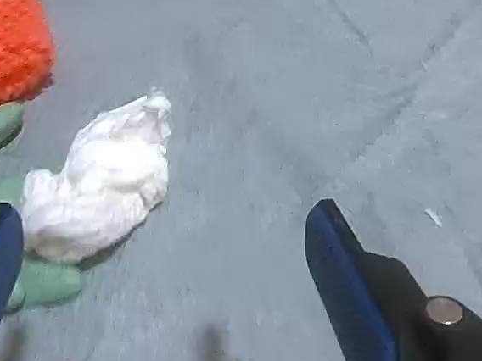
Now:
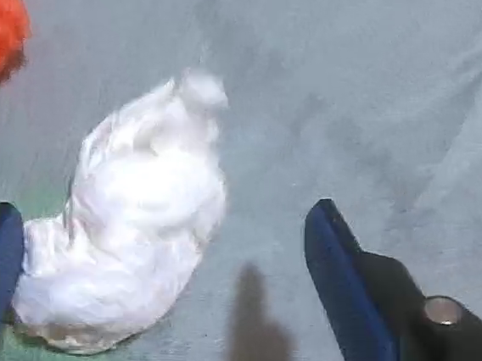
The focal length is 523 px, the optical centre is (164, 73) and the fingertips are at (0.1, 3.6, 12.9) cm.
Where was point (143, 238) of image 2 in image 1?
[104, 189]
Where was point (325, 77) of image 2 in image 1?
[277, 97]
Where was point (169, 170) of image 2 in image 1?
[128, 150]
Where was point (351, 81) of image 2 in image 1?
[298, 101]
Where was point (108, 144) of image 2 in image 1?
[91, 131]
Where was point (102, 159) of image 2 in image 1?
[86, 140]
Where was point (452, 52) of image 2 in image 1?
[394, 79]
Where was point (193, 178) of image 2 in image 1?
[145, 157]
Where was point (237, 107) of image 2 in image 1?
[201, 118]
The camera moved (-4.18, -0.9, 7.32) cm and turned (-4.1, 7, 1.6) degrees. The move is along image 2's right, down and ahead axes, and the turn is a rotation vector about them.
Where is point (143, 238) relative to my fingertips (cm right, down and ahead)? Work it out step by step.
Same point in image 1: (104, 189)
Lens distortion: small
Without the rotation = (104, 189) rotated by (4.1, -7, -1.6) degrees = (42, 155)
Disparity in x = 42 - 143 = -101 px
Pixels from centre = 42 - 164 = -122 px
Depth = (focal length × move right - pixels from centre × move ahead) / disparity = (523 × (-4.18) - (-122) × 7.32) / (-101) = (-2186.14 - (-893.04)) / (-101) = -1293.1 / (-101) = 12.8 cm
Right of the camera = (x - centre x) × depth / focal length = (143 - 164) × 12.8 / 523 = -0.5 cm
Down from the camera = (y - centre y) × depth / focal length = (238 - 73) × 12.8 / 523 = 4.0 cm
From the fingertips = (right, down, depth) - fingertips = (-0.5, 4.0, 12.8) - (0.1, 3.6, 12.9) = (-0.6, 0.4, -0.1) cm
Would closing now pinch that exact spot? yes
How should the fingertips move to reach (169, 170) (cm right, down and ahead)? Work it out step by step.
Same point in image 1: (128, 150)
Lens distortion: small
Without the rotation = (128, 150) rotated by (4.1, -7, -1.6) degrees = (65, 115)
Disparity in x = 65 - 169 = -104 px
Pixels from centre = 65 - 164 = -99 px
Depth = (focal length × move right - pixels from centre × move ahead) / disparity = (523 × (-4.18) - (-99) × 7.32) / (-104) = (-2186.14 - (-724.68)) / (-104) = -1461.46 / (-104) = 14.1 cm
Right of the camera = (x - centre x) × depth / focal length = (169 - 164) × 14.1 / 523 = 0.1 cm
Down from the camera = (y - centre y) × depth / focal length = (170 - 73) × 14.1 / 523 = 2.6 cm
From the fingertips = (right, down, depth) - fingertips = (0.1, 2.6, 14.1) - (0.1, 3.6, 12.9) = (0.0, -1.0, 1.2) cm
Would closing now pinch that exact spot? maybe
